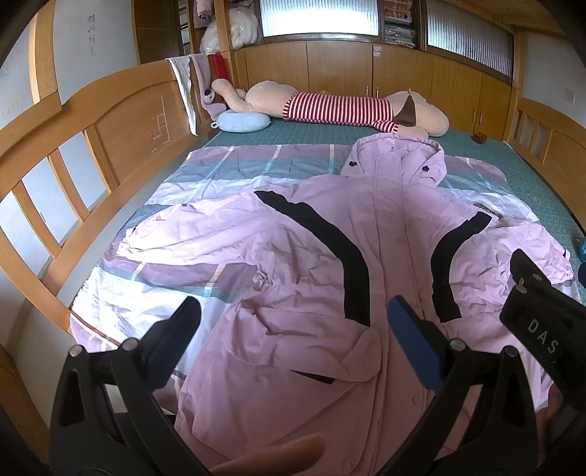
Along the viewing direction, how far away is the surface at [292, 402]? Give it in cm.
Estimated at 21.8 centimetres.
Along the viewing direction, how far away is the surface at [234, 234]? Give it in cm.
Estimated at 44.7 centimetres.
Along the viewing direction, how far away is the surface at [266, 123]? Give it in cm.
Estimated at 104.4 centimetres.
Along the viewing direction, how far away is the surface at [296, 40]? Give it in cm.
Estimated at 102.1 centimetres.
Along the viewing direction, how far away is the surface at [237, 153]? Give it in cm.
Estimated at 85.9 centimetres.
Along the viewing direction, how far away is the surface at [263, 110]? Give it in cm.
Estimated at 102.5 centimetres.
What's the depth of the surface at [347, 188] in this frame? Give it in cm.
The depth is 51.8 centimetres.
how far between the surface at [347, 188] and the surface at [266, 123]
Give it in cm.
I'd say 74.5 centimetres.
